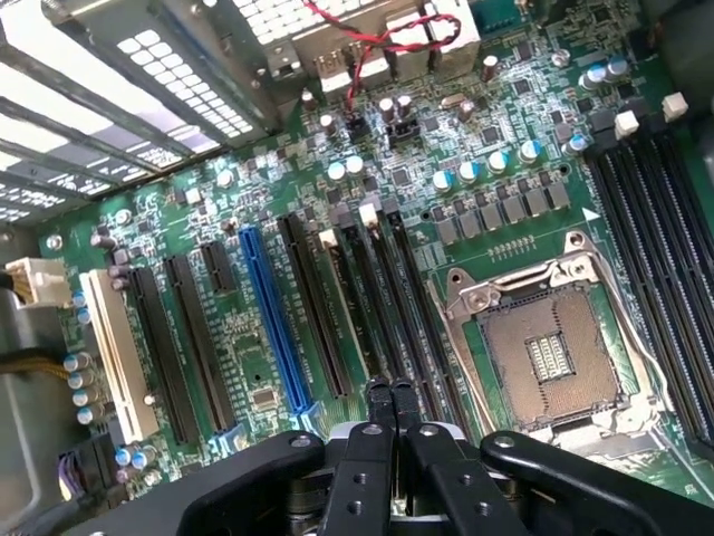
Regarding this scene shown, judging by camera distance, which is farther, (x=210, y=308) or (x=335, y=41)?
(x=210, y=308)

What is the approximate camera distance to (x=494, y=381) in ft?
0.66

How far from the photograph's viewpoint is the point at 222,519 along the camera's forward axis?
0.272 ft

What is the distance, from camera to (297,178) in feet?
0.71

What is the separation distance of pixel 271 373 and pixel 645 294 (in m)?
0.17

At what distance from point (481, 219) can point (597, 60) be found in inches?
3.56

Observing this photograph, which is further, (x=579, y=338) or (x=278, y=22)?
(x=579, y=338)

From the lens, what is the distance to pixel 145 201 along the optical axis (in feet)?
0.74

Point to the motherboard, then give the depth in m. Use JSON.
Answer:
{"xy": [257, 335], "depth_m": 0.217}

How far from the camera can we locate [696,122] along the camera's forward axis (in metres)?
0.19

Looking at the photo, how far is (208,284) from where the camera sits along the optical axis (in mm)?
220

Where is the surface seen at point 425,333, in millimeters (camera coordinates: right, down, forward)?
(32, 28, 201)

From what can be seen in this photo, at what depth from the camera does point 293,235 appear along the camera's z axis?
20.5 cm

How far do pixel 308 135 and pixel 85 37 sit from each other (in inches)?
4.31

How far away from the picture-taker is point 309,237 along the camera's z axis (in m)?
0.21

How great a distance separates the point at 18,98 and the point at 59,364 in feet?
0.46

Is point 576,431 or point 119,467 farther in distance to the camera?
point 119,467

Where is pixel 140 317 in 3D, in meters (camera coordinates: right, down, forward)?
(-0.105, 0.022, 0.212)
